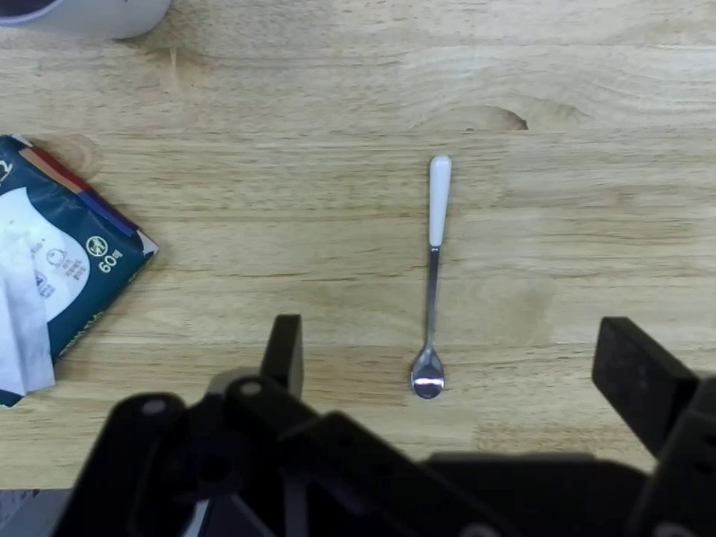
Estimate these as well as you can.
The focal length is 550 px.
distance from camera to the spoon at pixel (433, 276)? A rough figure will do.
~38 cm
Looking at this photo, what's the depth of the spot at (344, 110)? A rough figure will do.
~35 cm
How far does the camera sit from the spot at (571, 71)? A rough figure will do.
~35 cm
